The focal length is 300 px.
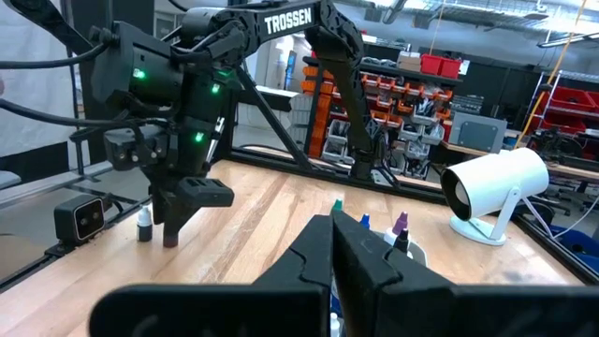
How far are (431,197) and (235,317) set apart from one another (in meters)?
0.765

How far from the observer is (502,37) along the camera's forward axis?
13.882 ft

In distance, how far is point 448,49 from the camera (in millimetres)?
4392

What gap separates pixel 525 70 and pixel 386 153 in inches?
185.24

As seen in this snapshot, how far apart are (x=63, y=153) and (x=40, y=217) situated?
652mm

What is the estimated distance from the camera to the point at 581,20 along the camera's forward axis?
153.15 inches

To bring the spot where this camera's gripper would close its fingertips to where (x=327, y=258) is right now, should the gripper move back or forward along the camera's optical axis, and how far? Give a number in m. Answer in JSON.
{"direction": "back", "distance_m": 0.040}

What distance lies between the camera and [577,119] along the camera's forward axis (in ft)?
11.585

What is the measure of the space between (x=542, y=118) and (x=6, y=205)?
5.002 m

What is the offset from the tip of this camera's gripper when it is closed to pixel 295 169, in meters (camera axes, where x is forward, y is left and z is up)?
(0.654, 0.025, 0.018)

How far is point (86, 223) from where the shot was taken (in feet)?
1.222

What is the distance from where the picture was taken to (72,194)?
7.042 feet

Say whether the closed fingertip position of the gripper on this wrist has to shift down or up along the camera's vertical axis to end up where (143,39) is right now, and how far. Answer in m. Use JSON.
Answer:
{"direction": "up", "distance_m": 0.143}

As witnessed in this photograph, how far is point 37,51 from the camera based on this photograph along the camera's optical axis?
1.937 metres

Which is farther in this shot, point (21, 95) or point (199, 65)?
point (21, 95)

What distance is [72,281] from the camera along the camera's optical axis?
0.317 metres

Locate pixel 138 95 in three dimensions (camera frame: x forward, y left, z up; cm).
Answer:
(29.2, 15.7, 7.2)

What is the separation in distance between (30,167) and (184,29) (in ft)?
7.979

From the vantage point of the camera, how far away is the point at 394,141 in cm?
231.9

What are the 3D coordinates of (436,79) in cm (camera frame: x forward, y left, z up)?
(210.9, -94.5, 63.3)

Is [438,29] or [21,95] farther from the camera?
[438,29]

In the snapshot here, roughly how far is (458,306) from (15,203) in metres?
2.639

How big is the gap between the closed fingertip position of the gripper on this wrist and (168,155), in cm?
27.3

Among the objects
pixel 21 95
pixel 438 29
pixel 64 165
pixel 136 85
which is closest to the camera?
pixel 136 85

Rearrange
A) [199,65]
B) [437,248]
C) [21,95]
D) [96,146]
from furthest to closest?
[96,146], [21,95], [437,248], [199,65]

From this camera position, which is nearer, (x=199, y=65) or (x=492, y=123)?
(x=199, y=65)

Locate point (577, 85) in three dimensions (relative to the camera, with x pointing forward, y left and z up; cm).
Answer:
(378.2, -346.5, 105.8)
